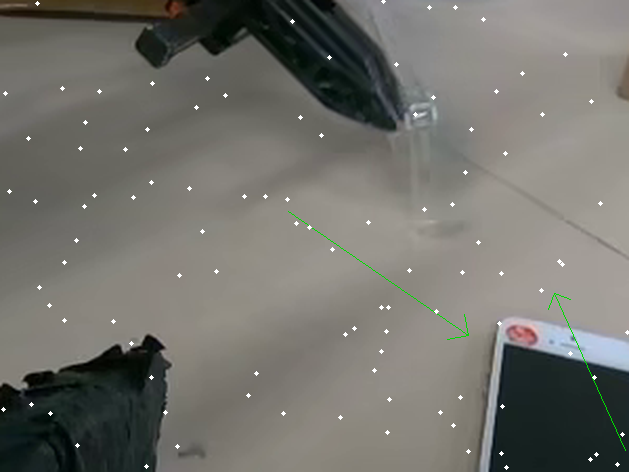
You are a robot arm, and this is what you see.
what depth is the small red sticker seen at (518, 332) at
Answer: Around 286 mm
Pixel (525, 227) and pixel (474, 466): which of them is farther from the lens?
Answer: Pixel (525, 227)
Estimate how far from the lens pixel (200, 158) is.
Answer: Around 360 mm
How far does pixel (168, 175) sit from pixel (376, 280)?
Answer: Around 101 mm
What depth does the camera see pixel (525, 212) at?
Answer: Around 357 mm
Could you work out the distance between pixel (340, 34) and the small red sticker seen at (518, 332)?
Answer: Around 137 mm
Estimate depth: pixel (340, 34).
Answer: Around 336 mm
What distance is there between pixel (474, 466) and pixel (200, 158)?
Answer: Around 183 mm
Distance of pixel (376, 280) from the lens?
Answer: Around 308 mm
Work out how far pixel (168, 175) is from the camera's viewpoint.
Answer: Around 349 mm
